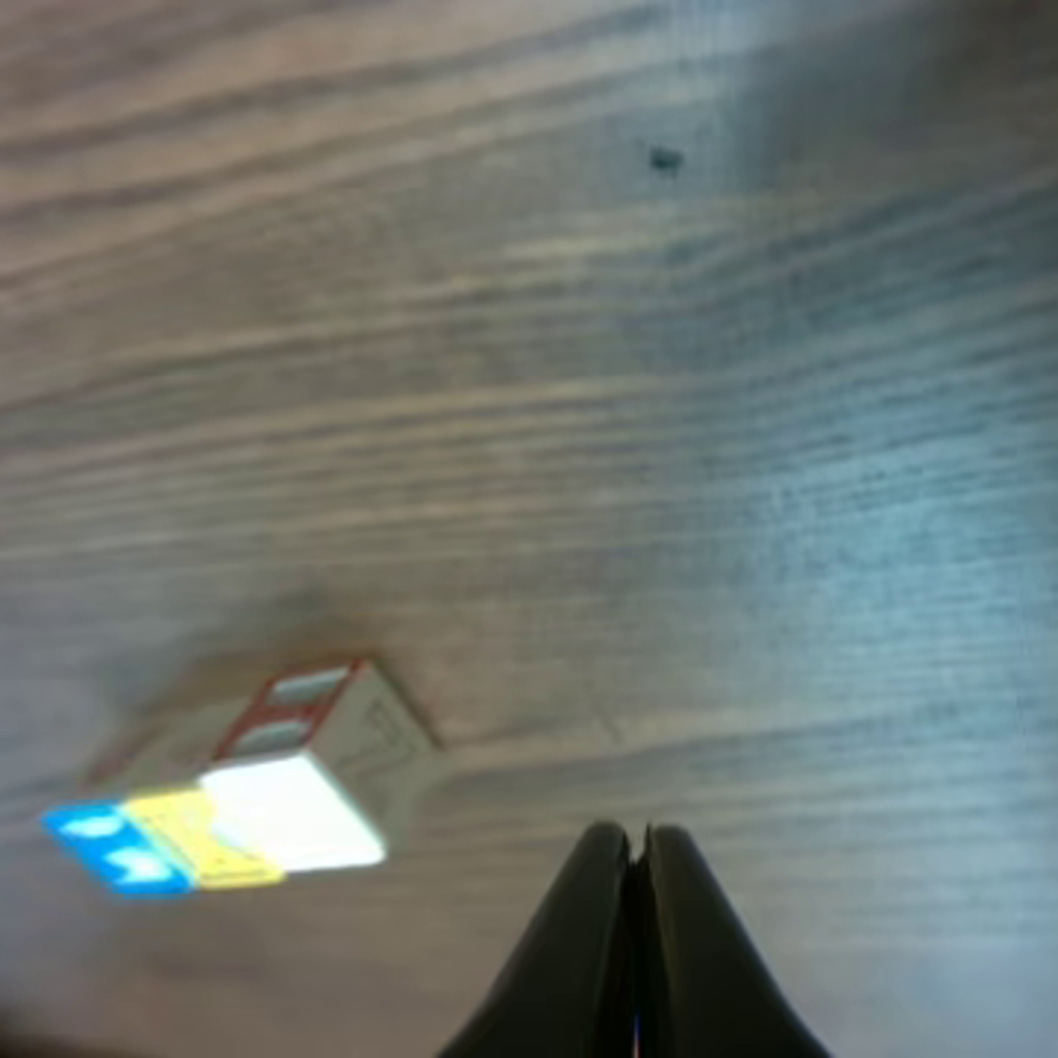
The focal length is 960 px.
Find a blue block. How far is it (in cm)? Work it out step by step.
Position in the image: (95, 833)
Endpoints: (70, 806), (164, 895)
Apparent size = sqrt((164 - 70)**2 + (895 - 806)**2) = 129 px
Real size ~ 3.2 cm
Depth = focal length * real size / apparent size = 960 * 3.2 / 129 = 23.8 cm
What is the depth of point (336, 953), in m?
0.296
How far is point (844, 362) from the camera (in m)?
0.140
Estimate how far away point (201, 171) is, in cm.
14.8
